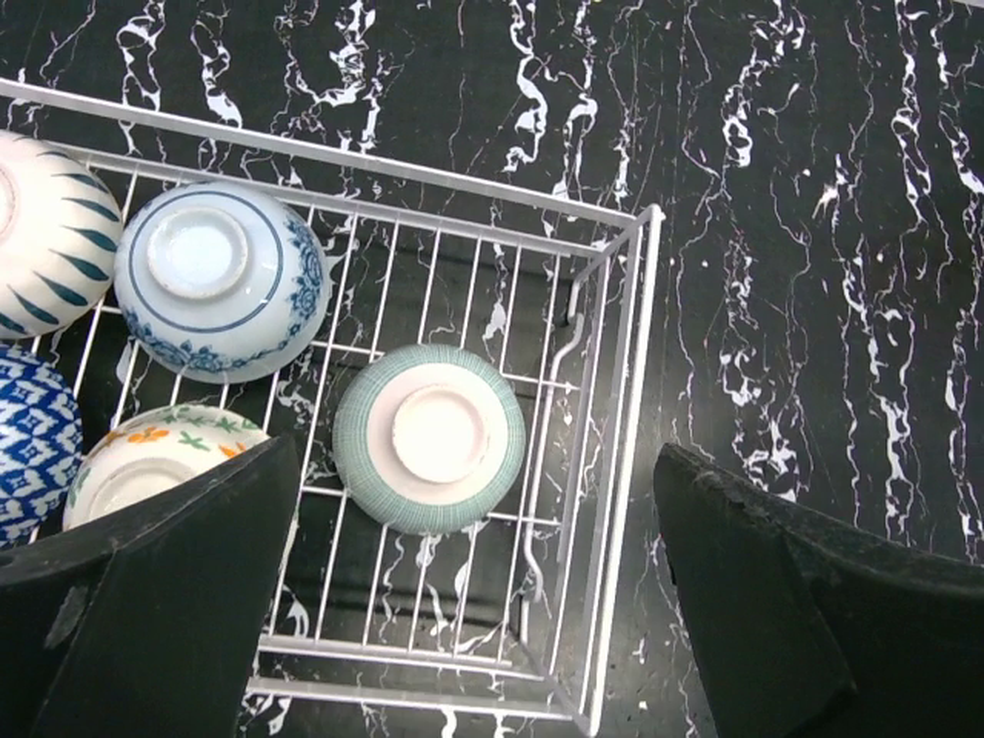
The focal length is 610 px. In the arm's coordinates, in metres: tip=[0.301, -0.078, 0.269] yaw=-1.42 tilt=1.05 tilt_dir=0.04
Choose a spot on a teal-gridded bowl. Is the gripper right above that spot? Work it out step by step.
Teal-gridded bowl: at (428, 434)
Where the gripper would land: (422, 461)
Offset right in the image ≈ 0.003 m
Offset up in the image ≈ 0.013 m
Image right, in the arm's axes = (cos(yaw), sin(yaw)) = (cos(-1.42), sin(-1.42)) = (0.150, -0.989)
Image up, in the arm's axes = (-sin(yaw), cos(yaw)) = (0.989, 0.150)
Move = offset right * image right + offset up * image up = 0.003 * (0.150, -0.989) + 0.013 * (0.989, 0.150) = (0.013, -0.001) m
New position = tip + move = (0.301, -0.078) + (0.013, -0.001) = (0.314, -0.079) m
Length of the move = sqrt(0.013^2 + (-0.001)^2) = 0.013 m
Lined up (within 0.02 m)? 0.013 < 0.02, so yes
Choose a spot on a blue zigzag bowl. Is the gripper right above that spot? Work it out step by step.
Blue zigzag bowl: at (59, 214)
Where the gripper would land: (422, 461)
Offset right in the image ≈ -0.185 m
Offset up in the image ≈ 0.122 m
Image right, in the arm's axes = (cos(yaw), sin(yaw)) = (cos(-1.42), sin(-1.42)) = (0.150, -0.989)
Image up, in the arm's axes = (-sin(yaw), cos(yaw)) = (0.989, 0.150)
Move = offset right * image right + offset up * image up = -0.185 * (0.150, -0.989) + 0.122 * (0.989, 0.150) = (0.093, 0.201) m
New position = tip + move = (0.301, -0.078) + (0.093, 0.201) = (0.394, 0.123) m
Length of the move = sqrt(0.093^2 + 0.201^2) = 0.221 m
Lined up (within 0.02 m)? 0.221 >= 0.02, so no
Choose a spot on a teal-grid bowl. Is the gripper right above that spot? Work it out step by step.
Teal-grid bowl: at (408, 515)
Where the gripper would land: (422, 461)
Offset right in the image ≈ -0.005 m
Offset up in the image ≈ -0.029 m
Image right, in the arm's axes = (cos(yaw), sin(yaw)) = (cos(-1.42), sin(-1.42)) = (0.150, -0.989)
Image up, in the arm's axes = (-sin(yaw), cos(yaw)) = (0.989, 0.150)
Move = offset right * image right + offset up * image up = -0.005 * (0.150, -0.989) + (-0.029) * (0.989, 0.150) = (-0.029, 0.001) m
New position = tip + move = (0.301, -0.078) + (-0.029, 0.001) = (0.272, -0.077) m
Length of the move = sqrt((-0.029)^2 + 0.001^2) = 0.029 m
Lined up (within 0.02 m)? 0.029 >= 0.02, so no
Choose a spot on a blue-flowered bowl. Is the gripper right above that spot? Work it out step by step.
Blue-flowered bowl: at (39, 411)
Where the gripper would land: (422, 461)
Offset right in the image ≈ -0.190 m
Offset up in the image ≈ 0.024 m
Image right, in the arm's axes = (cos(yaw), sin(yaw)) = (cos(-1.42), sin(-1.42)) = (0.150, -0.989)
Image up, in the arm's axes = (-sin(yaw), cos(yaw)) = (0.989, 0.150)
Move = offset right * image right + offset up * image up = -0.190 * (0.150, -0.989) + 0.024 * (0.989, 0.150) = (-0.005, 0.192) m
New position = tip + move = (0.301, -0.078) + (-0.005, 0.192) = (0.296, 0.114) m
Length of the move = sqrt((-0.005)^2 + 0.192^2) = 0.192 m
Lined up (within 0.02 m)? 0.192 >= 0.02, so no
